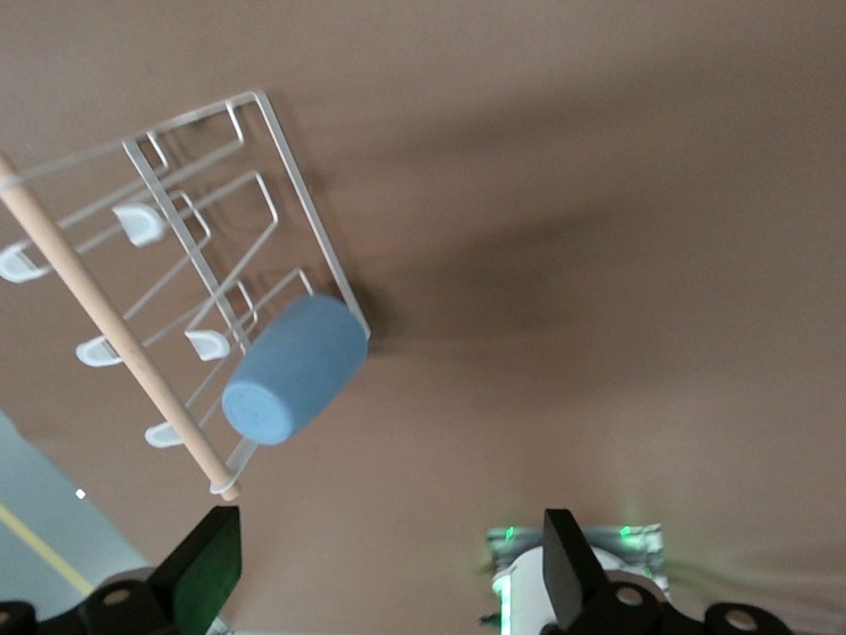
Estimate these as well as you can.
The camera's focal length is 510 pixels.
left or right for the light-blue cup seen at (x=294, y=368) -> left
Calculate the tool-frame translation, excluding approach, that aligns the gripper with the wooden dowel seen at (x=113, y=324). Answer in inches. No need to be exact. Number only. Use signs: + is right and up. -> [-7, 2]
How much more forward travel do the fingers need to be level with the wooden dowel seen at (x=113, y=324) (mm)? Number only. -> 135
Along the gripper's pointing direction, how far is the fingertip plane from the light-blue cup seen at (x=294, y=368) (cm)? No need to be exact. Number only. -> 19
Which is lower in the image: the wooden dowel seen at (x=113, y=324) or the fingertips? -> the fingertips
